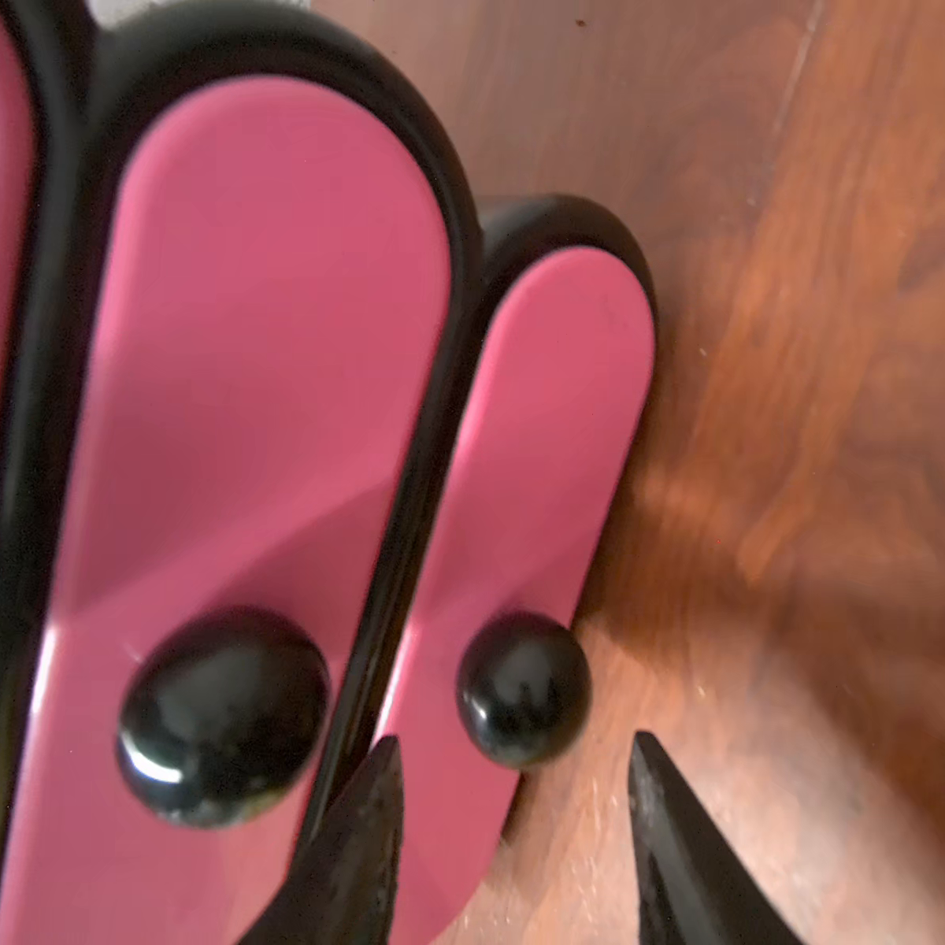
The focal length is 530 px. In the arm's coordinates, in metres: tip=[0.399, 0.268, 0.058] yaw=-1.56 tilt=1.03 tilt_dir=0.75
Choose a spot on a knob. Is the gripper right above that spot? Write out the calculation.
Knob: at (226, 703)
Spot straight below the gripper: (592, 747)
Error right in the picture ≈ -0.011 m
Error up in the picture ≈ 0.014 m
Picture right, in the arm's axes = (cos(yaw), sin(yaw)) = (cos(-1.56), sin(-1.56)) = (0.011, -1.000)
Picture up, in the arm's axes = (-sin(yaw), cos(yaw)) = (1.000, 0.011)
Move = error right · picture right + error up · picture up = -0.011 · (0.011, -1.000) + 0.014 · (1.000, 0.011) = (0.014, 0.011) m
Target = tip + move = (0.399, 0.268) + (0.014, 0.011) = (0.413, 0.279) m
Distance to move = √(0.014² + 0.011²) = 0.018 m
Lined up (within 0.02 m)? 0.018 < 0.02, so yes
